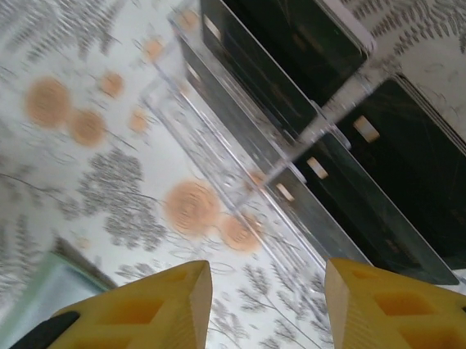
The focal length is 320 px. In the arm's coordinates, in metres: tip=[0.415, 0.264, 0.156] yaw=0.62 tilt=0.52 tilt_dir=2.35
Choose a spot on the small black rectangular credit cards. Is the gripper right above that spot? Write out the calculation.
Small black rectangular credit cards: at (287, 33)
Going straight down, the gripper lands at: (284, 216)
Offset right in the image ~ 0.006 m
Offset up in the image ~ 0.091 m
Image right, in the arm's axes = (cos(yaw), sin(yaw)) = (cos(0.62), sin(0.62)) = (0.814, 0.581)
Image up, in the arm's axes = (-sin(yaw), cos(yaw)) = (-0.581, 0.814)
Move = offset right * image right + offset up * image up = 0.006 * (0.814, 0.581) + 0.091 * (-0.581, 0.814) = (-0.048, 0.078) m
New position = tip + move = (0.415, 0.264) + (-0.048, 0.078) = (0.367, 0.342) m
Distance to move = sqrt((-0.048)**2 + 0.078**2) = 0.092 m
Lined up (within 0.02 m)? 0.092 >= 0.02, so no
